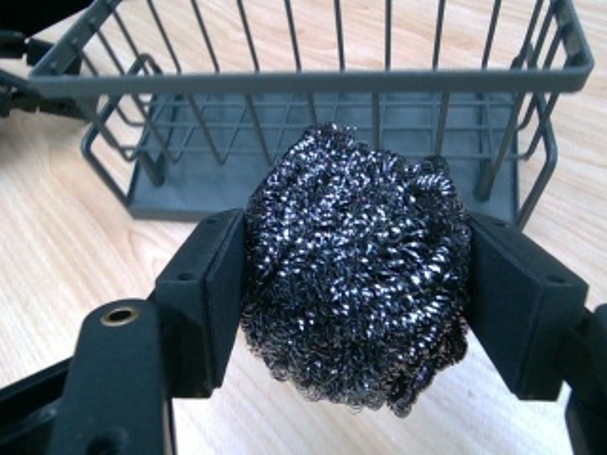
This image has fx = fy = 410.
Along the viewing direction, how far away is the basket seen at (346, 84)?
155 mm

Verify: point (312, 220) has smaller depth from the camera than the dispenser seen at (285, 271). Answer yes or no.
Not found

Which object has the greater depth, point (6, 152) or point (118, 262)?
Point (6, 152)

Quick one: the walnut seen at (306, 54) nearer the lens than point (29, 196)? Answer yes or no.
Not found

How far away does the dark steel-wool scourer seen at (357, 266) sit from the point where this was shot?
81 mm

